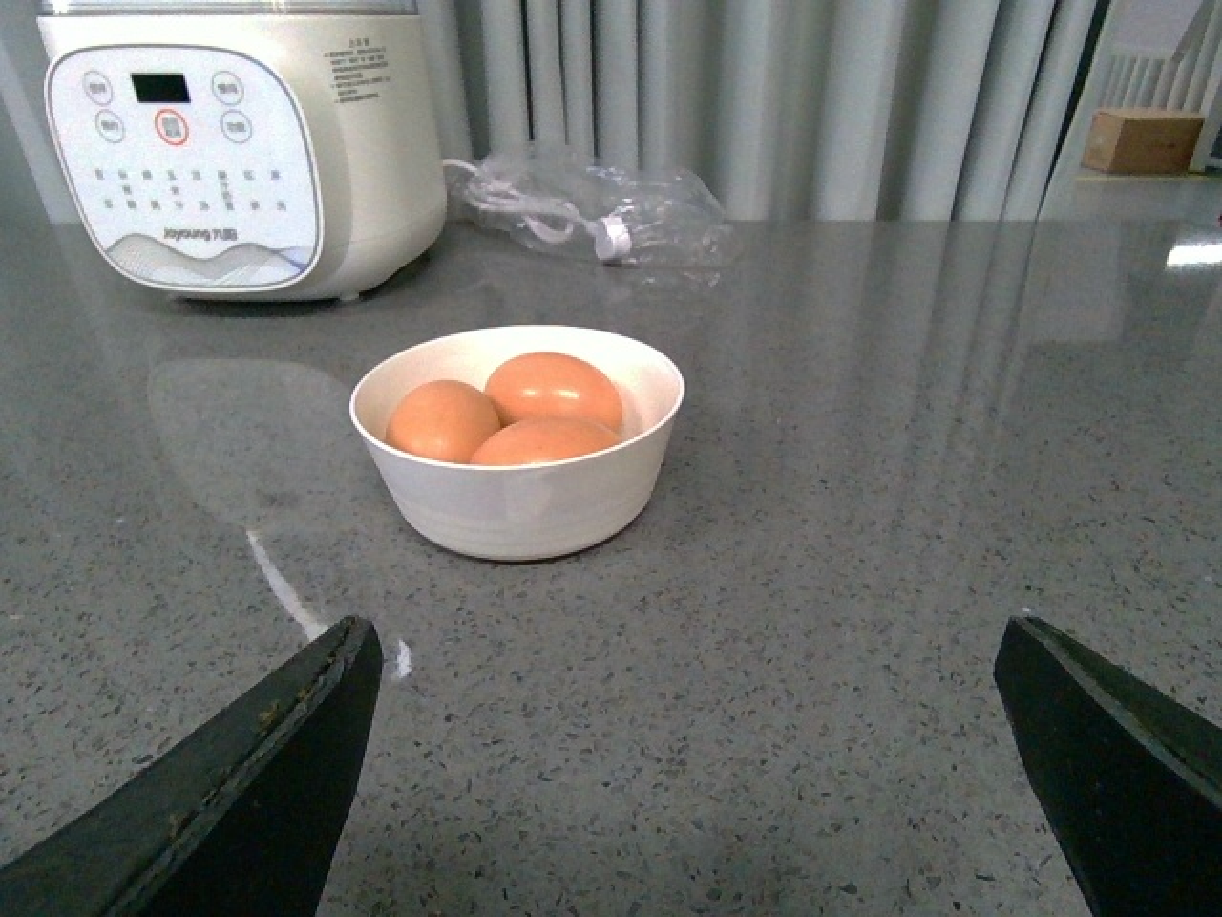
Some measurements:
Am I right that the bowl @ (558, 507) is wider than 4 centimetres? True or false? true
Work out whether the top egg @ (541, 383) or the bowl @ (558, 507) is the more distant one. the top egg
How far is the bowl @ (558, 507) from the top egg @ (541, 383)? 7.2 centimetres
